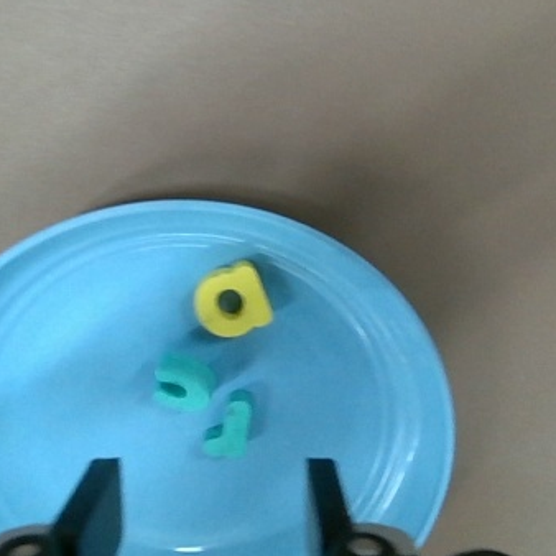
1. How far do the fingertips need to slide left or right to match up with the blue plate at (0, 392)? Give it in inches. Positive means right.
-3.3
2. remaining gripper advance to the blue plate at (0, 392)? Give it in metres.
0.074
